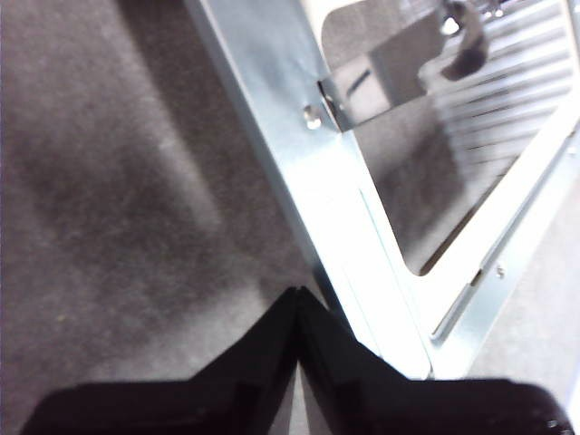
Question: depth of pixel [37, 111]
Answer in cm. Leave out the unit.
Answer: 10.5

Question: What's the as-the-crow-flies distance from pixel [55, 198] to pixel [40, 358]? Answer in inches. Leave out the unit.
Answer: 1.6

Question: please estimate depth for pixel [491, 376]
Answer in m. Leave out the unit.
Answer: 0.280

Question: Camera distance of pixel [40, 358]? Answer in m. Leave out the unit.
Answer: 0.105

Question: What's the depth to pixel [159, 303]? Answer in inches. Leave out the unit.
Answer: 5.0

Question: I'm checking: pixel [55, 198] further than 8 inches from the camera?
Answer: Nope.

